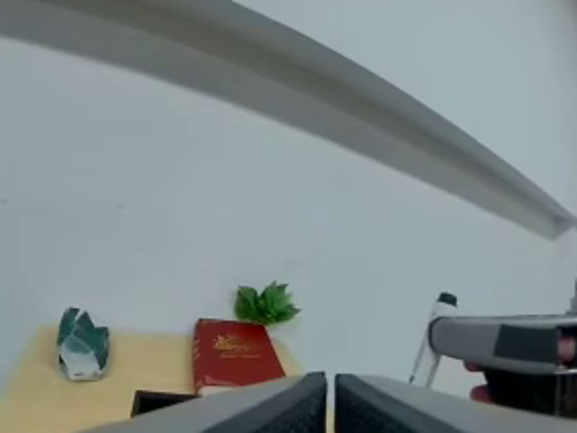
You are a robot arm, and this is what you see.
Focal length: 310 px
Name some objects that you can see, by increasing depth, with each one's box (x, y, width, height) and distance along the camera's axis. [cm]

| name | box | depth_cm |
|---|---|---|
| red book | [194, 319, 91, 75] | 61.7 |
| green potted plant | [234, 282, 66, 45] | 80.3 |

